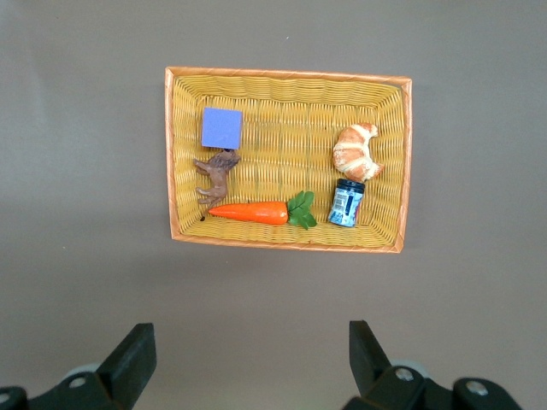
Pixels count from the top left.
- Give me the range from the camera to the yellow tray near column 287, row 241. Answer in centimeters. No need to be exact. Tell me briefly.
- 56 cm.
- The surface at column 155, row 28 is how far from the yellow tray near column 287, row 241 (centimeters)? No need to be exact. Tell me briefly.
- I'd say 44 cm.
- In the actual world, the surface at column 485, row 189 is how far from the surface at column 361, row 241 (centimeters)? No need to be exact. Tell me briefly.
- 25 cm or so.
